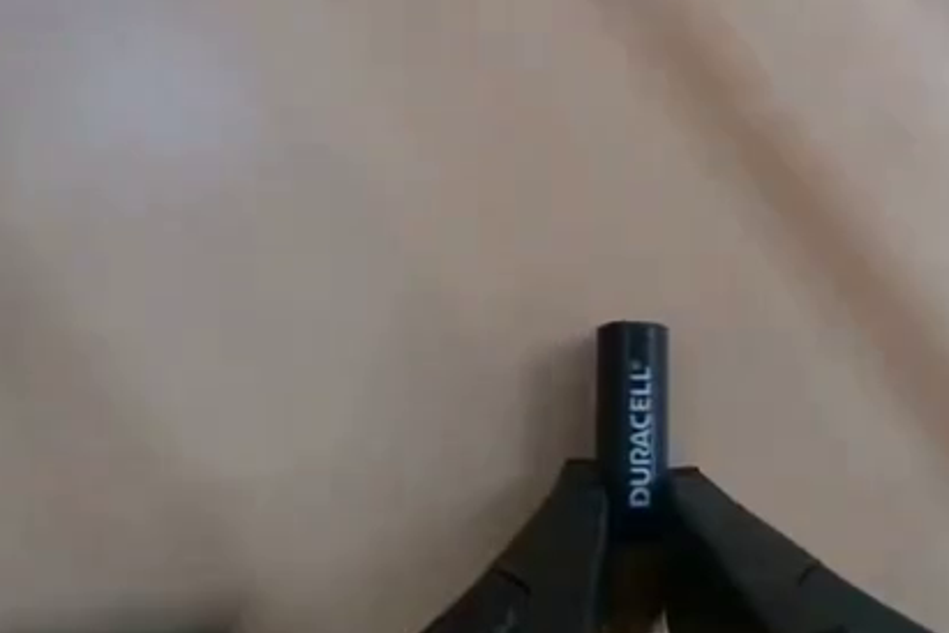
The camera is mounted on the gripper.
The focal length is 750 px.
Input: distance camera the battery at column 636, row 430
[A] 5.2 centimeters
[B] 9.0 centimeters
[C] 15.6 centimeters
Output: [B] 9.0 centimeters
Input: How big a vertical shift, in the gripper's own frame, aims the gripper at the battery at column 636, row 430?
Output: Up: 1.8 centimeters
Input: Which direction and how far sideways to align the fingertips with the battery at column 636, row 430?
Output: Left: 0.2 centimeters
